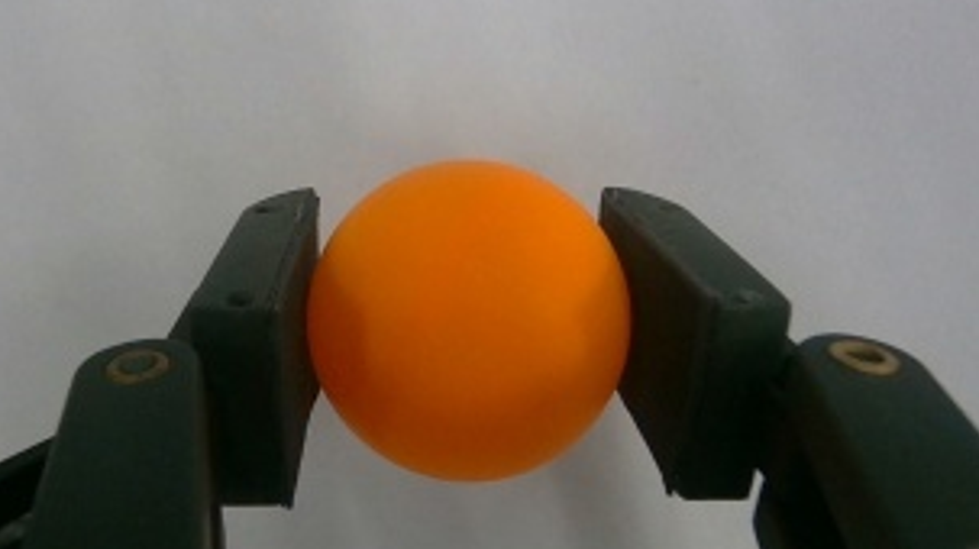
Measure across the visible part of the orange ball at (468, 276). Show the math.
Real size: about 4.0 cm
Opposite edges: (468, 163), (468, 479)
Apparent size = 479 - 163 = 316 px
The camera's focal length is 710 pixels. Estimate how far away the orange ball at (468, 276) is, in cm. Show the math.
Distance = focal length * real size / apparent size = 710 * 4.0 / 316 = 9.0 cm
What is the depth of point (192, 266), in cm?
13.6
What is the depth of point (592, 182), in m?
0.130
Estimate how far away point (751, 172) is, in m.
0.128
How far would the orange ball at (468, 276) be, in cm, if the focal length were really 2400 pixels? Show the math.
Distance = focal length * real size / apparent size = 2400 * 4.0 / 316 = 30.4 cm
